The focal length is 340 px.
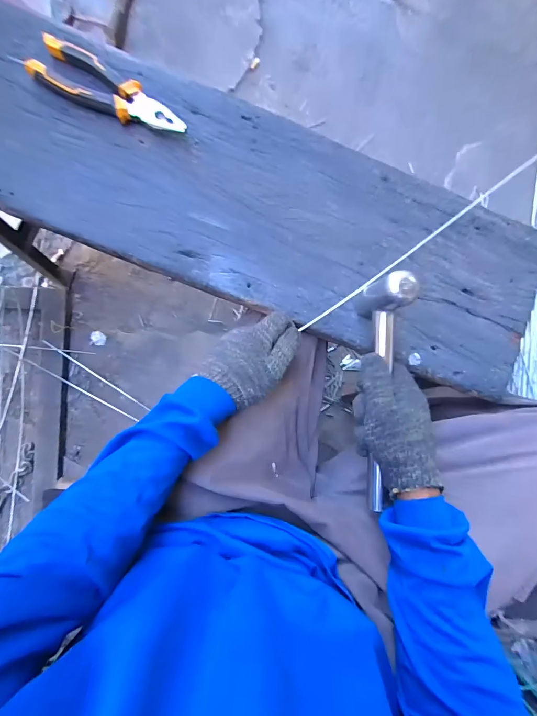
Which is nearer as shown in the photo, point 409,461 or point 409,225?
point 409,461

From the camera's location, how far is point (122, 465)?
1.016 feet

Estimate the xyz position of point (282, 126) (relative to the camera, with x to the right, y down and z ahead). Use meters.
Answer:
(0.018, -0.302, 0.442)

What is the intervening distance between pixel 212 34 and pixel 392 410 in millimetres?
1040

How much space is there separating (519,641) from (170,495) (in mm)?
991

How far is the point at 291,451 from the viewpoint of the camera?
0.472m

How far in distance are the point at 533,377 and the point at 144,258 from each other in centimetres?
98.3

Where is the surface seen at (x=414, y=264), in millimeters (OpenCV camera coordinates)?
(194, -125, 449)

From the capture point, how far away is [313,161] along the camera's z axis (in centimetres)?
44.3

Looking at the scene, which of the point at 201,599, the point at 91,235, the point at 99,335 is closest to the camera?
the point at 201,599

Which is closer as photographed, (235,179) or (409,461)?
(409,461)

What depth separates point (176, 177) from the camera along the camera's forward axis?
431 millimetres

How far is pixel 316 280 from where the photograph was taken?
0.436 meters

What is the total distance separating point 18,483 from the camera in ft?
2.479

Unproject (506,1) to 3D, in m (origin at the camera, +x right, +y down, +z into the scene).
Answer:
(0.618, -0.925, 0.879)

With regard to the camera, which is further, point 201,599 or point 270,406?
point 270,406

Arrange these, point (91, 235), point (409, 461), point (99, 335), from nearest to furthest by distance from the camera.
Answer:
1. point (409, 461)
2. point (91, 235)
3. point (99, 335)

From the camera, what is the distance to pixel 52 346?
0.750 metres

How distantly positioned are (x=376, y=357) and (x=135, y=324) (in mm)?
617

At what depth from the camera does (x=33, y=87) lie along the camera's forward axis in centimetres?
42.0

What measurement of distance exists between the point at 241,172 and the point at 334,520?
43.8 centimetres

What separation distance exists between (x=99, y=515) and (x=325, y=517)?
230 millimetres

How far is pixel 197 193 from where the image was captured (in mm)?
432
